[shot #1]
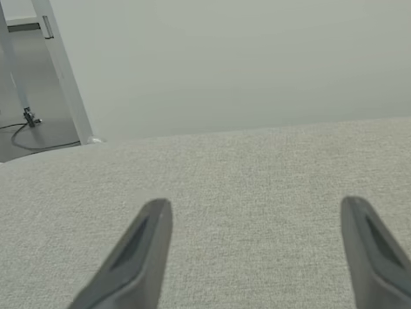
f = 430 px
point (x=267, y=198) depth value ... 312 mm
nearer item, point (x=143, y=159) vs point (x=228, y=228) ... point (x=228, y=228)
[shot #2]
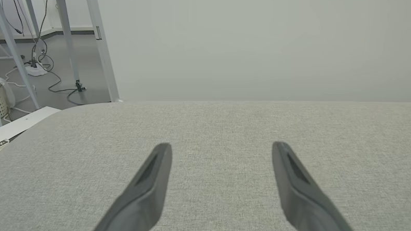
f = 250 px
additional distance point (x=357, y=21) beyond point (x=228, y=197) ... 295 mm
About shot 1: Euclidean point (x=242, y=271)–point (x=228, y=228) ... 43 mm
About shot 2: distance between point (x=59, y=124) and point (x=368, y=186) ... 437 mm
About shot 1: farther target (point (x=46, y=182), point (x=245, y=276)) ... point (x=46, y=182)
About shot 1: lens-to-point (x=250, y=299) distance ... 234 mm
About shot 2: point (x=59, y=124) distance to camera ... 409 mm
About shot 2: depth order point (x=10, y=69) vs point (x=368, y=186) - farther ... point (x=10, y=69)
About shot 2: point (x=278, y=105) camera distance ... 424 mm
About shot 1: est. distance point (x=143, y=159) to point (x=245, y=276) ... 187 mm
